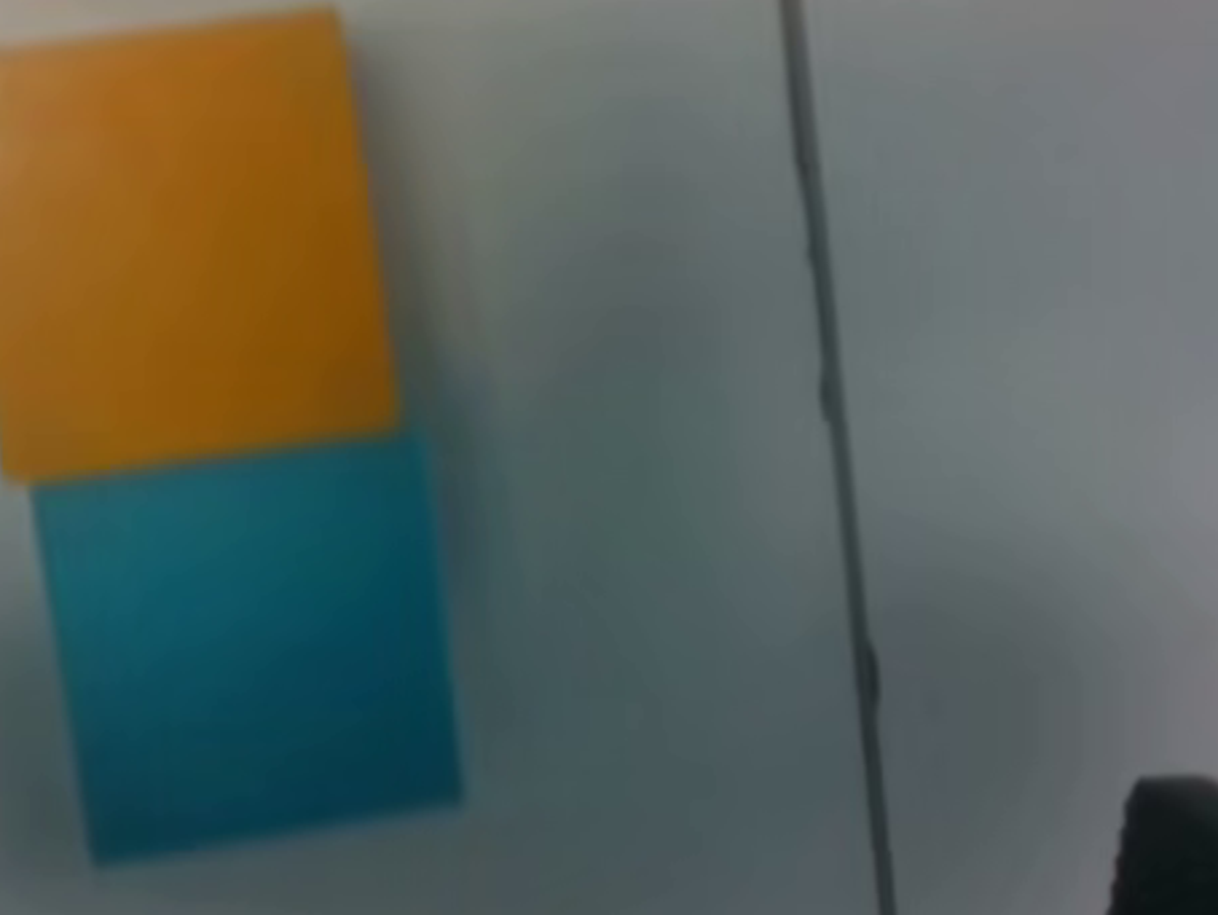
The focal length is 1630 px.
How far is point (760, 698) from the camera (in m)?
0.222
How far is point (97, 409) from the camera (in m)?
0.176
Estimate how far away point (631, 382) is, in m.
0.213
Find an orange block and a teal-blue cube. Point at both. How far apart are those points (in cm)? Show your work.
Orange block: at (240, 250), depth: about 17.5 cm
Teal-blue cube: at (181, 631), depth: about 18.0 cm
Gap across the image: about 4.2 cm
Depth gap = 18.0 - 17.5 = 0.5 cm
Total distance = sqrt(gap across the image^2 + depth gap^2) = sqrt(4.2^2 + 0.5^2) = 4.2 cm
